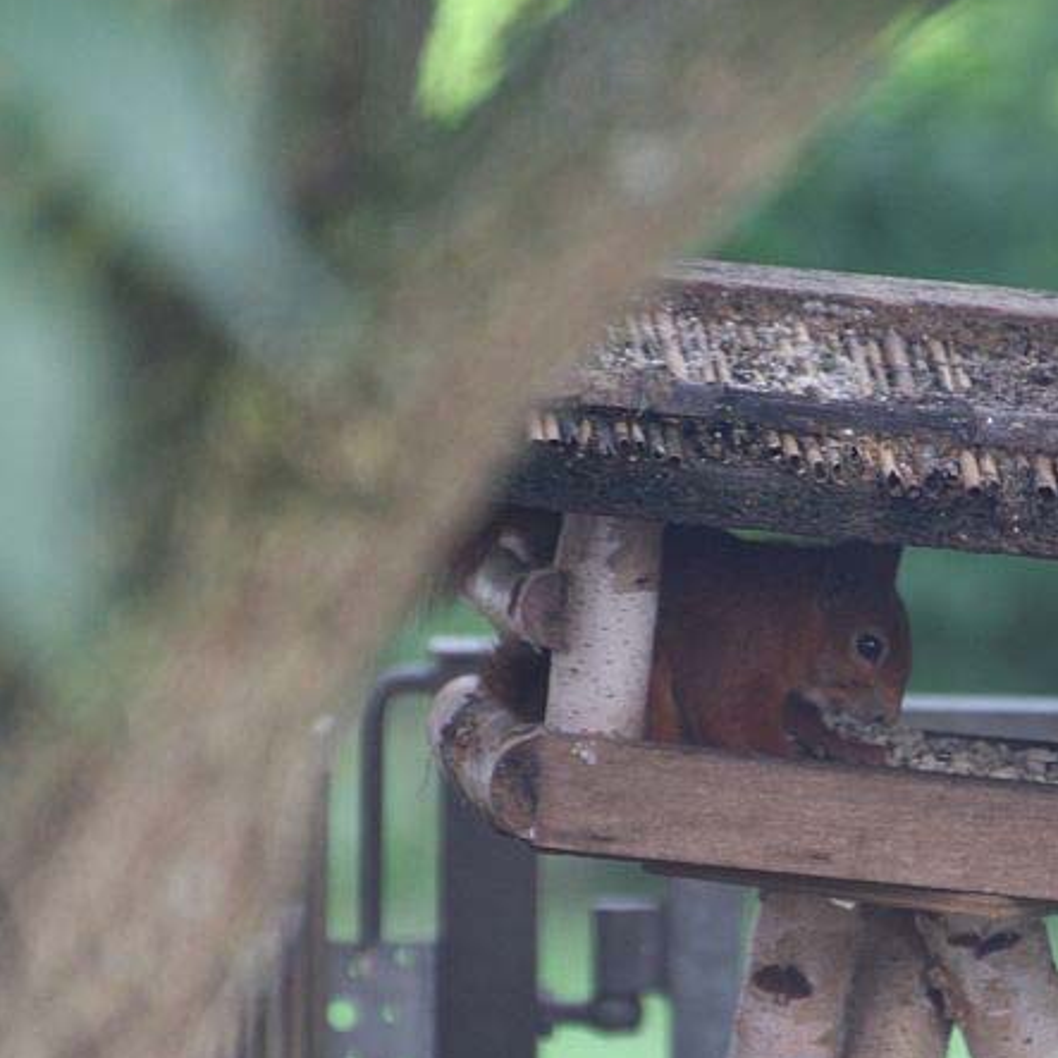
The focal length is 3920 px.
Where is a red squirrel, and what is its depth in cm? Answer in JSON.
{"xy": [758, 646], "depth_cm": 144.8}
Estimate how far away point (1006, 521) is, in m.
1.344
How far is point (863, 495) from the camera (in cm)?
134.0
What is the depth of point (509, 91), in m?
0.899
